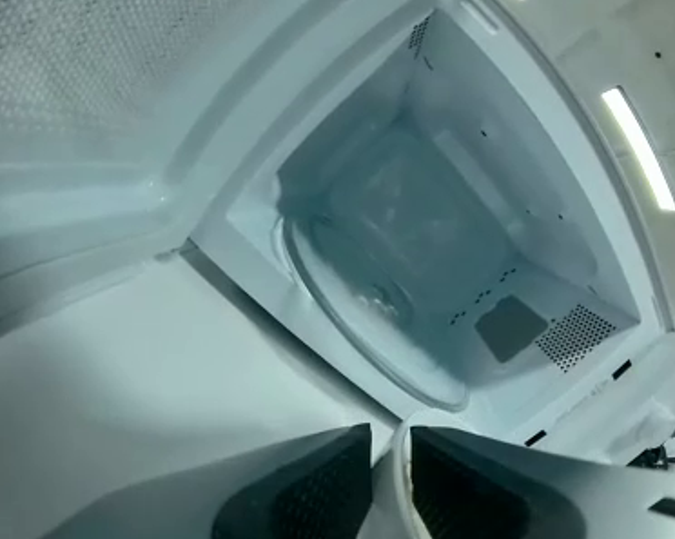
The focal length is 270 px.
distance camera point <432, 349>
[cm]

Looks like 28.3 centimetres.

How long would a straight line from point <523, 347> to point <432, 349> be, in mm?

They're about 100 millimetres apart.

